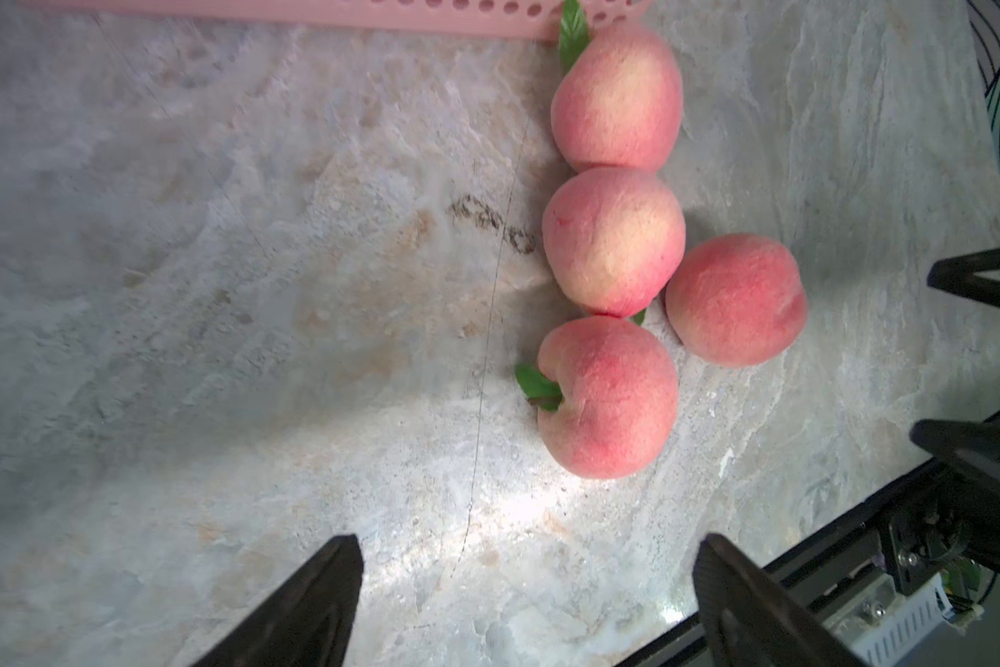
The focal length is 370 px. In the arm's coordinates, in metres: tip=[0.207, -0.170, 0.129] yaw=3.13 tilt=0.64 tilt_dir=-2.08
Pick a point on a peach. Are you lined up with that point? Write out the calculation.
Peach: pixel (614, 228)
Where the gripper would land if lowered vertically: (451, 452)
Error right in the picture ≈ 0.066 m
Error up in the picture ≈ 0.107 m
Picture right, in the arm's axes = (cos(yaw), sin(yaw)) = (cos(3.13), sin(3.13)) = (-1.000, 0.012)
Picture up, in the arm's axes = (-sin(yaw), cos(yaw)) = (-0.012, -1.000)
Move = error right × picture right + error up × picture up = 0.066 × (-1.000, 0.012) + 0.107 × (-0.012, -1.000) = (-0.067, -0.106) m
Goal = tip + move = (0.207, -0.170) + (-0.067, -0.106) = (0.140, -0.276) m
Length of the move = √((-0.067)² + (-0.106)²) = 0.125 m
Lined up (within 0.02 m)? 0.125 ≥ 0.02, so no
